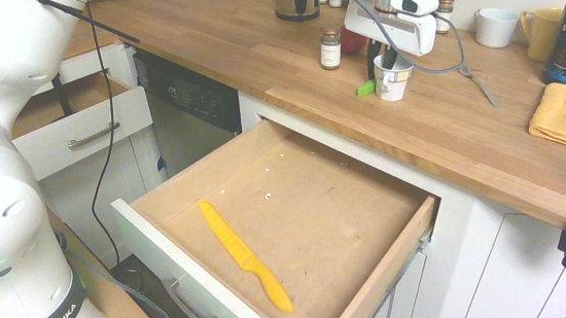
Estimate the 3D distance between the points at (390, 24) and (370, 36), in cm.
5.5
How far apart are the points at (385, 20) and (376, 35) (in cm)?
3.8
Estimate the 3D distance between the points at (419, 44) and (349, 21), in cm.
17.3
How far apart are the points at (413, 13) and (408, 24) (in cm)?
3.5
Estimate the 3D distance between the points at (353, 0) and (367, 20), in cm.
5.3
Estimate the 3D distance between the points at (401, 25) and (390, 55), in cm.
7.0
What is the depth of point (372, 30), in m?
0.821
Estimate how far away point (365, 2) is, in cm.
81.1
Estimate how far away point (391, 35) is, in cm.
79.0
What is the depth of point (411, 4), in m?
0.722
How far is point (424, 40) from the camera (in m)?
0.738
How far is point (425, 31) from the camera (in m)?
0.729
